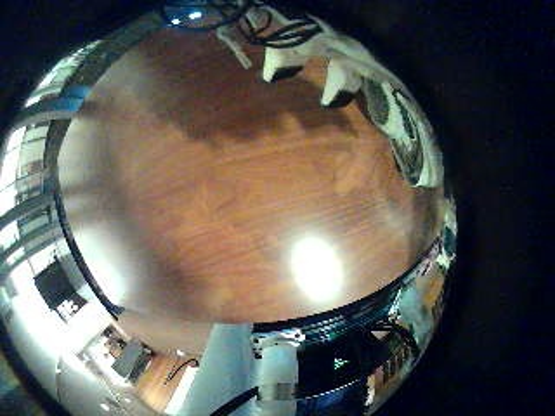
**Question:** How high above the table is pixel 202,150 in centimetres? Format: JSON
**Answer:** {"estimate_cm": 0.0}

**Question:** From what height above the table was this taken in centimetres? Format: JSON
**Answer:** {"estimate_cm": 12.0}

